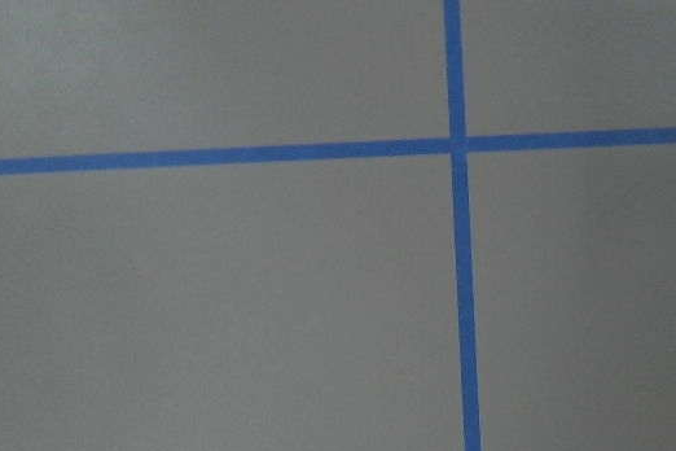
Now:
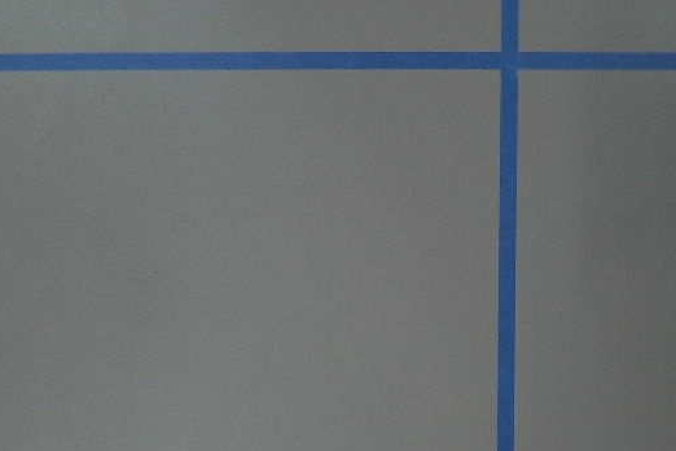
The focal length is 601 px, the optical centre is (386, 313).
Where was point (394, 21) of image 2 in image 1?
[348, 113]
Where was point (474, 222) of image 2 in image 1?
[433, 296]
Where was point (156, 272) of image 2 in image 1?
[135, 358]
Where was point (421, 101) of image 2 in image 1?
[377, 186]
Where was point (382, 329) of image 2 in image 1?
[351, 402]
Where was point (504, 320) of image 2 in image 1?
[466, 388]
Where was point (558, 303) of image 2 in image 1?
[517, 369]
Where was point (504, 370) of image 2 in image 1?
[469, 435]
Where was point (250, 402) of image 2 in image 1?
out of view
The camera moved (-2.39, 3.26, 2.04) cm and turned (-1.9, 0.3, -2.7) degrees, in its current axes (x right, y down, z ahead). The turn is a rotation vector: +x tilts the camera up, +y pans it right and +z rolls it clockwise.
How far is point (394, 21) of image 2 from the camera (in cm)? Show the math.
In image 1: (348, 113)
Lens distortion: small
With the camera's turn undone = (348, 113) rotated by (1.9, -0.3, 2.7) degrees = (354, 89)
Parallax in y = 89 - 21 = 68 px
Pixels from centre = 89 - 313 = -224 px
Depth = (focal length * move down - pixels from centre * move ahead) / parallax = (601 * 3.26 - (-224) * 2.04) / 68 = (1959.26 - (-456.96)) / 68 = 2416.22 / 68 = 35.5 cm
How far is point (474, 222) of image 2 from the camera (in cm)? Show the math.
In image 1: (433, 296)
Lens distortion: small
With the camera's turn undone = (433, 296) rotated by (1.9, -0.3, 2.7) degrees = (431, 278)
Parallax in y = 278 - 222 = 56 px
Pixels from centre = 278 - 313 = -35 px
Depth = (focal length * move down - pixels from centre * move ahead) / parallax = (601 * 3.26 - (-35) * 2.04) / 56 = (1959.26 - (-71.4)) / 56 = 2030.66 / 56 = 36.3 cm
